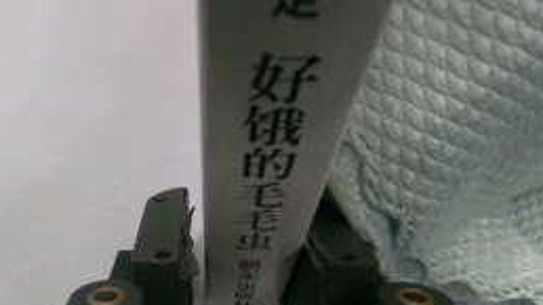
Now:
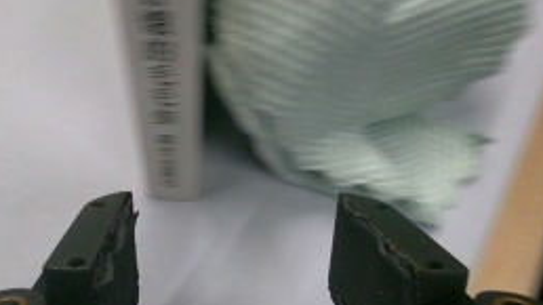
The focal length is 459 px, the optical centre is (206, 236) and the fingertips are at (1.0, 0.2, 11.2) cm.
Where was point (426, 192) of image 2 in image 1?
out of view
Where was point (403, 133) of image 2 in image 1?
out of view
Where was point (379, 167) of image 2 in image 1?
out of view
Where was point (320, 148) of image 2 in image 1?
[461, 249]
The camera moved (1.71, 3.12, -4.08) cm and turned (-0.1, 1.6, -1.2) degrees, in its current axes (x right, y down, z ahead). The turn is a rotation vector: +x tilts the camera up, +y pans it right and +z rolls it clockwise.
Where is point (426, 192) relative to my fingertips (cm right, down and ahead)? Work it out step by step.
Same point in image 1: out of view, so can't triangulate
Estimated depth ≈ 15.2 cm
Right of the camera = (x - centre x) × depth / focal length = (426 - 206) × 15.2 / 459 = 7.3 cm
Down from the camera = (y - centre y) × depth / focal length = (192 - 236) × 15.2 / 459 = -1.5 cm
Offset = (right, down, depth) - fingertips = (7.3, -1.5, 15.2) - (1.0, 0.2, 11.2) = (6.3, -1.7, 4.0) cm
Would the fingertips close on that exact spot? no
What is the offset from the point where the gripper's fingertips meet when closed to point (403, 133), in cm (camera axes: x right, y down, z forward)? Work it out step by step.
Same point in image 1: out of view, so can't triangulate
Estimated depth ≈ 16.2 cm
Right of the camera = (x - centre x) × depth / focal length = (403 - 206) × 16.2 / 459 = 7.0 cm
Down from the camera = (y - centre y) × depth / focal length = (133 - 236) × 16.2 / 459 = -3.6 cm
Offset = (right, down, depth) - fingertips = (7.0, -3.6, 16.2) - (1.0, 0.2, 11.2) = (6.0, -3.8, 5.0) cm
Would the fingertips close on that exact spot? no
